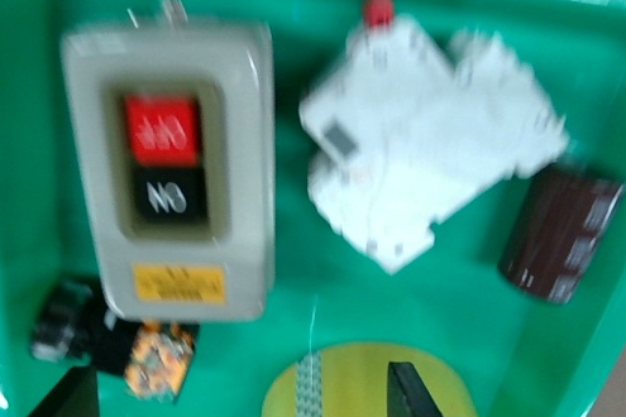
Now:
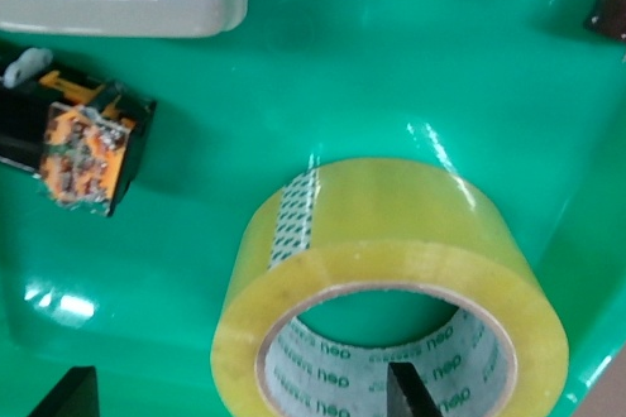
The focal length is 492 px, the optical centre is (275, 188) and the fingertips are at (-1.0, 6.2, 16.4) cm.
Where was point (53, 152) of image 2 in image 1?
[134, 362]
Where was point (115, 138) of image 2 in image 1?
[180, 353]
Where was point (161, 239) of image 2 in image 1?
[203, 402]
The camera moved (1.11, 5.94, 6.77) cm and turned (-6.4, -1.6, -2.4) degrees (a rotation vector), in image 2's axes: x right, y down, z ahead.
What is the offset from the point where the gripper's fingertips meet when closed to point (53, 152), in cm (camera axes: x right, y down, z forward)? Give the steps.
Match in image 1: (134, 362)
Lens distortion: small
Corrected for the turn = (134, 362) rotated by (6.4, 1.6, 2.4) degrees = (147, 296)
Disparity in y = 296 - 152 = 144 px
Pixels from centre = 296 - 188 = 108 px
Depth = (focal length * move down - pixels from centre * move ahead) / disparity = (492 * 5.94 - 108 * 6.77) / 144 = (2922.48 - 731.16) / 144 = 2191.32 / 144 = 15.2 cm
Right of the camera = (x - centre x) * depth / focal length = (53 - 275) * 15.2 / 492 = -6.9 cm
Down from the camera = (y - centre y) * depth / focal length = (152 - 188) * 15.2 / 492 = -1.1 cm
From the fingertips = (right, down, depth) - fingertips = (-6.9, -1.1, 15.2) - (-1.0, 6.2, 16.4) = (-5.9, -7.3, -1.2) cm
Between the fingers? no
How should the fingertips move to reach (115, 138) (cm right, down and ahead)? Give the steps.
Match in image 1: (180, 353)
Lens distortion: small
Corrected for the turn = (180, 353) rotated by (6.4, 1.6, 2.4) degrees = (191, 290)
Disparity in y = 290 - 138 = 152 px
Pixels from centre = 290 - 188 = 102 px
Depth = (focal length * move down - pixels from centre * move ahead) / disparity = (492 * 5.94 - 102 * 6.77) / 152 = (2922.48 - 690.54) / 152 = 2231.94 / 152 = 14.7 cm
Right of the camera = (x - centre x) * depth / focal length = (115 - 275) * 14.7 / 492 = -4.8 cm
Down from the camera = (y - centre y) * depth / focal length = (138 - 188) * 14.7 / 492 = -1.5 cm
From the fingertips = (right, down, depth) - fingertips = (-4.8, -1.5, 14.7) - (-1.0, 6.2, 16.4) = (-3.8, -7.7, -1.7) cm
Between the fingers? no
